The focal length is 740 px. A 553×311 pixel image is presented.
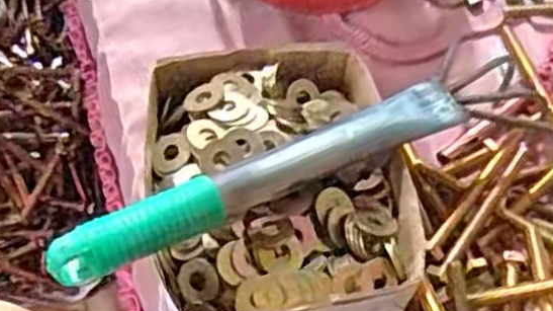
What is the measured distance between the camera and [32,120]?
0.907m

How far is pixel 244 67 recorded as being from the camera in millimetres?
466

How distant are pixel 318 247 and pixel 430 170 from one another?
11.1 cm

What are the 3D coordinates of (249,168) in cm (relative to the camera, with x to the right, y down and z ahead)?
(-1.4, 0.7, 38.5)

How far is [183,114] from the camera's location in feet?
1.459

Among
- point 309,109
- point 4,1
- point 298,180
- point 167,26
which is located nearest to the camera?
point 298,180

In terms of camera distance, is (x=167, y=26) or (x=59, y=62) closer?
(x=167, y=26)

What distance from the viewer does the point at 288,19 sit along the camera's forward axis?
582 millimetres

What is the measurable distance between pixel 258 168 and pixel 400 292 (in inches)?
3.84

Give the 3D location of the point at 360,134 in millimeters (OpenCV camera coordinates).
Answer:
(46, -11, 414)

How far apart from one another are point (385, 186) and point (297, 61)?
100 mm

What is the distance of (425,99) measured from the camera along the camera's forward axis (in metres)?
0.442

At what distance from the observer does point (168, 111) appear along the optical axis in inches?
17.59

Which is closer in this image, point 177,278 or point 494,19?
point 177,278

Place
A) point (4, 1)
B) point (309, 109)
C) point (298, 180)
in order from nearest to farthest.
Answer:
point (298, 180)
point (309, 109)
point (4, 1)

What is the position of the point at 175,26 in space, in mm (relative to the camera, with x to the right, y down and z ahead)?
(-76, -96, 562)

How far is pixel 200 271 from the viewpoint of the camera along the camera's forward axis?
1.317 feet

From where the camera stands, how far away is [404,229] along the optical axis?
0.418 m

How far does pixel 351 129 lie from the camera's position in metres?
0.412

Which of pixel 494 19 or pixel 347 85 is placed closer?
pixel 347 85

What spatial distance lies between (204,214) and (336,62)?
15.8 cm

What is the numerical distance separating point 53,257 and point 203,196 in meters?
0.078

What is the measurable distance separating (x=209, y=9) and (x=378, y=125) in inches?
8.18
